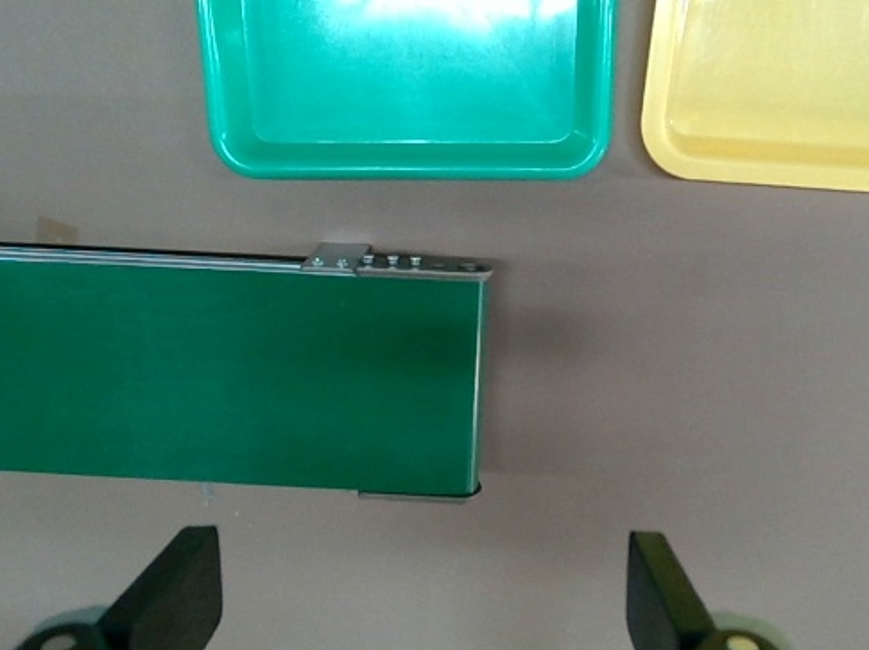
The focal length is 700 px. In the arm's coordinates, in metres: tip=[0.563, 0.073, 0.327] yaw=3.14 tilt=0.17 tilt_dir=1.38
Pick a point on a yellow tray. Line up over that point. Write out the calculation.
Yellow tray: pixel (848, 42)
Where the gripper would land: (466, 273)
Gap right in the image ≈ 0.240 m
Gap up in the image ≈ 0.133 m
Image right, in the arm's axes = (cos(yaw), sin(yaw)) = (cos(3.14), sin(3.14)) = (-1.000, 0.002)
Image up, in the arm's axes = (-sin(yaw), cos(yaw)) = (-0.002, -1.000)
Move = gap right × image right + gap up × image up = 0.240 × (-1.000, 0.002) + 0.133 × (-0.002, -1.000) = (-0.240, -0.133) m
New position = tip + move = (0.563, 0.073) + (-0.240, -0.133) = (0.323, -0.060) m
Distance to move = √((-0.240)² + (-0.133)²) = 0.274 m
Lined up already (within 0.02 m)? 0.274 ≥ 0.02, so no
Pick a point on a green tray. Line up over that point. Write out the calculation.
Green tray: pixel (409, 17)
Where the gripper would land: (466, 273)
Gap right in the image ≈ -0.035 m
Gap up in the image ≈ 0.153 m
Image right, in the arm's axes = (cos(yaw), sin(yaw)) = (cos(3.14), sin(3.14)) = (-1.000, 0.002)
Image up, in the arm's axes = (-sin(yaw), cos(yaw)) = (-0.002, -1.000)
Move = gap right × image right + gap up × image up = -0.035 × (-1.000, 0.002) + 0.153 × (-0.002, -1.000) = (0.035, -0.153) m
New position = tip + move = (0.563, 0.073) + (0.035, -0.153) = (0.598, -0.080) m
Distance to move = √(0.035² + (-0.153)²) = 0.157 m
Lined up already (within 0.02 m)? 0.157 ≥ 0.02, so no
